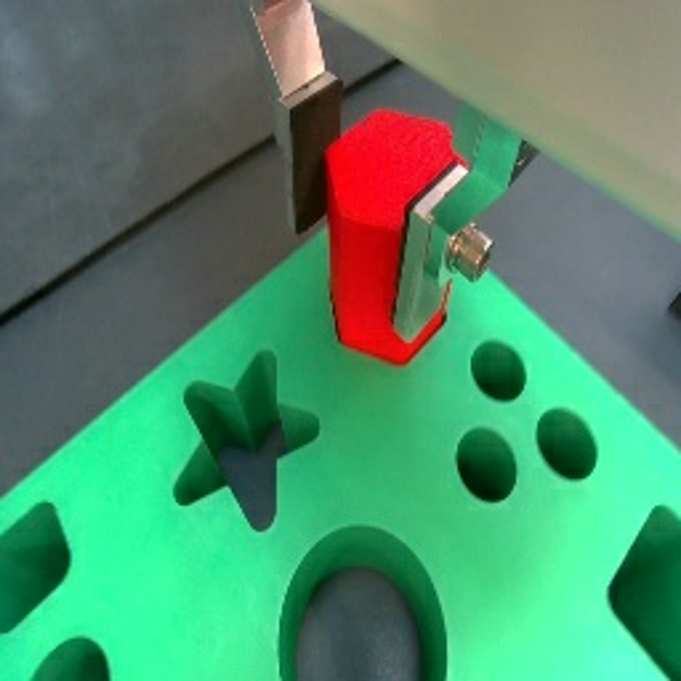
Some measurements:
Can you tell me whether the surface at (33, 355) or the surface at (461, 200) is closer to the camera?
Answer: the surface at (461, 200)
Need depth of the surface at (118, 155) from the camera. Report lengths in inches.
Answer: 10.2 in
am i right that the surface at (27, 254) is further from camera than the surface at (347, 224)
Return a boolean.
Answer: true
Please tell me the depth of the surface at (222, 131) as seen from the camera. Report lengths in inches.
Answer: 11.2 in
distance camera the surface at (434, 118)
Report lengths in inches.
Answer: 12.4 in
